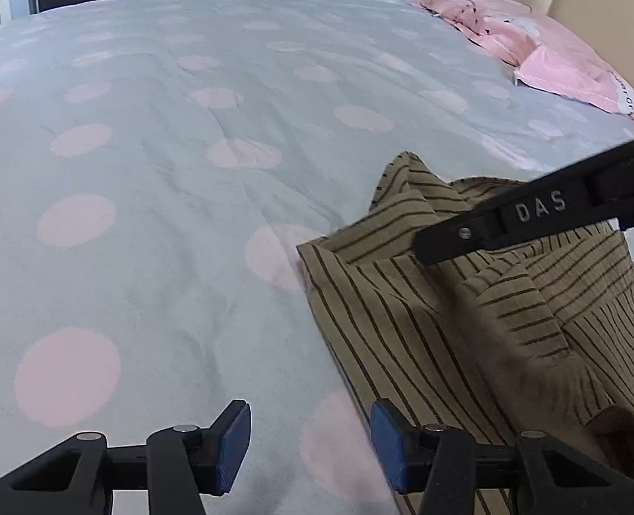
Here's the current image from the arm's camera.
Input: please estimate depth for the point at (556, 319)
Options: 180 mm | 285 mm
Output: 285 mm
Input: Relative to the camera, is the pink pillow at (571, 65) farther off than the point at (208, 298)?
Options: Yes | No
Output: Yes
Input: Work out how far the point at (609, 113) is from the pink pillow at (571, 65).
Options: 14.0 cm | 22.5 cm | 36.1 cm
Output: 14.0 cm
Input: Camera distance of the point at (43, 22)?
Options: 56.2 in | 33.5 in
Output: 33.5 in
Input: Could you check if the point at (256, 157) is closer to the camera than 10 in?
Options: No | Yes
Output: No
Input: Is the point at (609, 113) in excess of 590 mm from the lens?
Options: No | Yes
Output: Yes
